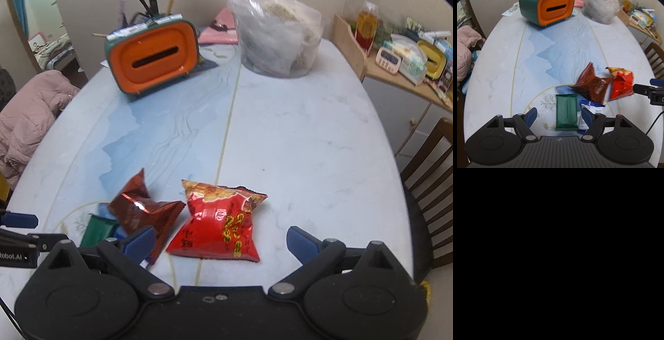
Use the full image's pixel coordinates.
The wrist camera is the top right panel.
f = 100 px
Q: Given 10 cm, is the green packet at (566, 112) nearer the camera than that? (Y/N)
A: N
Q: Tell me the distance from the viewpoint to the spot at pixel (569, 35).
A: It's 33.0 cm away.
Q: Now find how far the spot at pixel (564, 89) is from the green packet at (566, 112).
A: approx 6.1 cm
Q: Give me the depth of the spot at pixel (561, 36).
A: It's roughly 32.4 cm from the lens.
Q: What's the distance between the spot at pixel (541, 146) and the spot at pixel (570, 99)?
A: Looks like 18.1 cm.
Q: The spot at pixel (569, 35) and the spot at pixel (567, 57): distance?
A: Around 10.9 cm, point to point.
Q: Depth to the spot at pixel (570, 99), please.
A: I'd say 23.0 cm.
